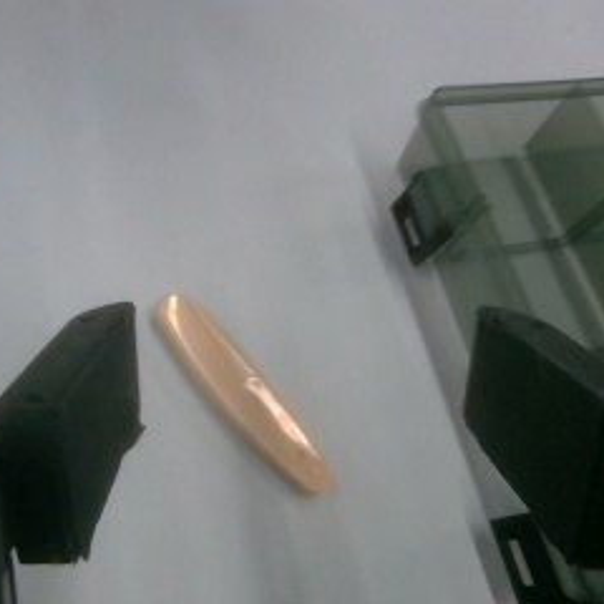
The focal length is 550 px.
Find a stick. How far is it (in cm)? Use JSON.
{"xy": [237, 383], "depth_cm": 17.6}
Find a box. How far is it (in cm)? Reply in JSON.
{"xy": [602, 227], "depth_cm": 20.5}
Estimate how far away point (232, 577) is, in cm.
15.9
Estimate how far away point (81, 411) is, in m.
0.073
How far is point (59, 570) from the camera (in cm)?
15.5
